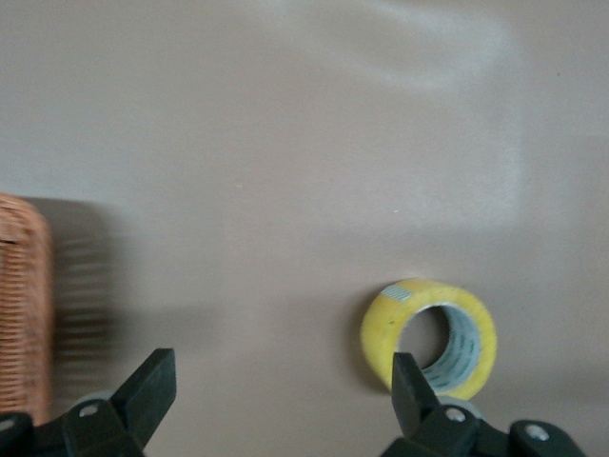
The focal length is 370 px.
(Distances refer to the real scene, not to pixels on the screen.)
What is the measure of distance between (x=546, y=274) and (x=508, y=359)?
0.099m

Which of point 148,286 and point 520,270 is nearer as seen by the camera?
point 148,286

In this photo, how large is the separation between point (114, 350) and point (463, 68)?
1.395 feet

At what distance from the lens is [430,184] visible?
0.367 m

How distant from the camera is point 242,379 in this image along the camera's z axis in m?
0.338

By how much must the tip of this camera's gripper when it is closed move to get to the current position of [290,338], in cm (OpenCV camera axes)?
(-0.5, 3.7, 18.1)

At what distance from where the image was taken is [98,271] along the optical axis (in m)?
0.313

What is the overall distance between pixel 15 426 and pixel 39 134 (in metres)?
0.290

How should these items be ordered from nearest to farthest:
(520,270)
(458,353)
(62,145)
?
(62,145) → (458,353) → (520,270)

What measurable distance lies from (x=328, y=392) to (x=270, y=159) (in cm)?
22.8

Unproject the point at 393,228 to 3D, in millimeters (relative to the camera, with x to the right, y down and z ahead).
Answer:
(84, -4, 361)

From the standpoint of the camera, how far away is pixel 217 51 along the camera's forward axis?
33.1cm

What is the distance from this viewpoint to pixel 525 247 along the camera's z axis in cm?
38.6

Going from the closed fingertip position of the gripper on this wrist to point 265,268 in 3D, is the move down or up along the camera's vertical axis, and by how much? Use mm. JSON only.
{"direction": "up", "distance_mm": 29}

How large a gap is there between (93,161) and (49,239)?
0.074 meters

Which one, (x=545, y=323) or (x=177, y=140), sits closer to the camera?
(x=177, y=140)

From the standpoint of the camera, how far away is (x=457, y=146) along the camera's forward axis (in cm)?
37.1

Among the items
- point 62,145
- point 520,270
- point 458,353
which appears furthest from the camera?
point 520,270

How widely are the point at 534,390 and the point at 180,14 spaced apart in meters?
0.511

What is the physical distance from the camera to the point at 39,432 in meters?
0.101

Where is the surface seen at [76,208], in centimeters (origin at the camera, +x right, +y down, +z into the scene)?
(-19.6, -2.1, 31.0)

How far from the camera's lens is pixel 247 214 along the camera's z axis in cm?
33.7

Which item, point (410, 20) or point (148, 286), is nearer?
point (148, 286)

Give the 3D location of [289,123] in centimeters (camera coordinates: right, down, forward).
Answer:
(-1.6, -10.1, 34.2)

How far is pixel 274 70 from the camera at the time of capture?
34.0 cm

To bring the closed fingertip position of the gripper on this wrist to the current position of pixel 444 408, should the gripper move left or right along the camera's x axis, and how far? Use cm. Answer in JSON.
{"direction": "right", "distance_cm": 5.1}

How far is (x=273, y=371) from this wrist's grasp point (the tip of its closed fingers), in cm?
19.2
